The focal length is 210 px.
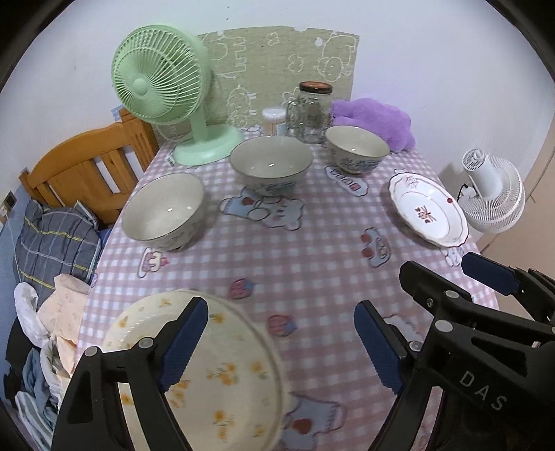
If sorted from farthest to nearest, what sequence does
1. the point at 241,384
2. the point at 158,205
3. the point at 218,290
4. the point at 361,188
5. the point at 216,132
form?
the point at 216,132 > the point at 361,188 > the point at 158,205 > the point at 218,290 > the point at 241,384

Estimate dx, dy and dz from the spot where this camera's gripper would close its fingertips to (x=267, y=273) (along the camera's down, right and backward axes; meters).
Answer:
(0.004, -0.015, -0.138)

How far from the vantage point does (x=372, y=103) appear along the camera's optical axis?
401 millimetres

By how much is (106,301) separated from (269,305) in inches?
9.81

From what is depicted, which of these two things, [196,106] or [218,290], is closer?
[218,290]

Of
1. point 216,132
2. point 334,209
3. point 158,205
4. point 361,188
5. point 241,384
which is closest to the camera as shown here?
point 241,384

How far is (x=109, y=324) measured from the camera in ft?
0.705

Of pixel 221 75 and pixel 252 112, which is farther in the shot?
pixel 252 112

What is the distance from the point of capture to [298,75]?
1.298 feet

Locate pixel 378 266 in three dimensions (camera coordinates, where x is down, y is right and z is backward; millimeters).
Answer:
(33, 136, -272)

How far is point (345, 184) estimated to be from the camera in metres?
0.367

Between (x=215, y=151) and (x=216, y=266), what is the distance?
27.0cm

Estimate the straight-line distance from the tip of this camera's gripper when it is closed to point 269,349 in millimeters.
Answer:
83

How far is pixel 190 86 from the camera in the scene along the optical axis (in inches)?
9.69

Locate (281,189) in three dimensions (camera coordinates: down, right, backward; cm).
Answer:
(-7.5, 0.2, -29.8)

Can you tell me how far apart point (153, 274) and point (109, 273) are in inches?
3.71

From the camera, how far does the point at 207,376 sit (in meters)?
0.178

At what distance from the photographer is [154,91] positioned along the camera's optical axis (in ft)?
0.764

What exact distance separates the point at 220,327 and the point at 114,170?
71.1cm

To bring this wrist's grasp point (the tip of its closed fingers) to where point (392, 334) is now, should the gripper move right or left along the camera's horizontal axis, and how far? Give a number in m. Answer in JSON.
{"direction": "right", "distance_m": 0.048}

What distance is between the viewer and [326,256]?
281 millimetres

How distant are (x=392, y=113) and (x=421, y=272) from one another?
486 mm

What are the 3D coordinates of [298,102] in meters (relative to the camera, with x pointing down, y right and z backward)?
(-0.295, 0.039, -0.379)

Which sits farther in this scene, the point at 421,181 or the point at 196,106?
the point at 421,181

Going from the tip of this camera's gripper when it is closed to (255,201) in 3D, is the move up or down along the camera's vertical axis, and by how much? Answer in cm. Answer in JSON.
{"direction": "up", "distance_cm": 10.2}

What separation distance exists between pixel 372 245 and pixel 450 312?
0.787ft

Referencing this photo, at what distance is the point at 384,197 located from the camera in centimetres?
35.0
